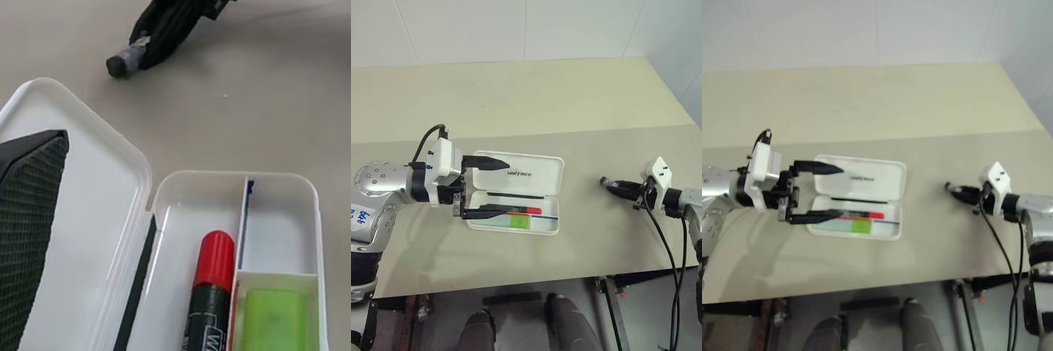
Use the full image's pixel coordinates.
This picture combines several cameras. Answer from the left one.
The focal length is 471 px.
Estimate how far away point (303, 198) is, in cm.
24.4
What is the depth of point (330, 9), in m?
0.410
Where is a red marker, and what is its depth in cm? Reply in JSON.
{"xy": [208, 309], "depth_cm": 19.7}
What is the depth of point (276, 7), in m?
0.425
